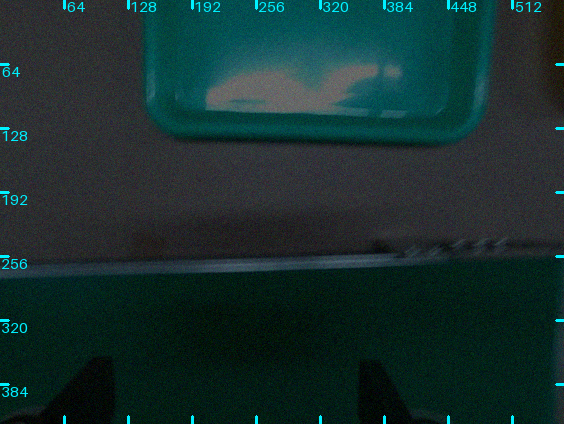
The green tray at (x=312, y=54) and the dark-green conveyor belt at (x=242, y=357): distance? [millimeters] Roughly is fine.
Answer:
Around 232 mm.
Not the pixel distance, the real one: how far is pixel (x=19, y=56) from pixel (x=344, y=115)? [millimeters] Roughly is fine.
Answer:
It's about 263 mm.
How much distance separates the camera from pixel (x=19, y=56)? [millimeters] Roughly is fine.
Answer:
About 326 mm from the camera.
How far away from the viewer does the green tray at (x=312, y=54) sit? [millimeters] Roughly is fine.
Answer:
I'd estimate 327 mm.
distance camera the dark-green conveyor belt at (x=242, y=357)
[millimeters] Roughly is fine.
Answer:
I'd say 286 mm.
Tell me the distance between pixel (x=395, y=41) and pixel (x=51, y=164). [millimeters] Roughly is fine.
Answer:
It comes to 294 mm.
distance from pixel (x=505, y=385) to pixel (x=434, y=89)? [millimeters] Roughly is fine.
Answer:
223 mm
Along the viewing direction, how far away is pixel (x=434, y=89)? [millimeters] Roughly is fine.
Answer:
330 mm, roughly.
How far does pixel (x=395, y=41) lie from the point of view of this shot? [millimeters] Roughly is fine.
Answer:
It's 325 mm away.
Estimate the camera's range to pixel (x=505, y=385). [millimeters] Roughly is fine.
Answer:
Somewhere near 293 mm.
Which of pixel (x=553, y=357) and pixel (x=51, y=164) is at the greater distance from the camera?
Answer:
Looks like pixel (x=51, y=164).
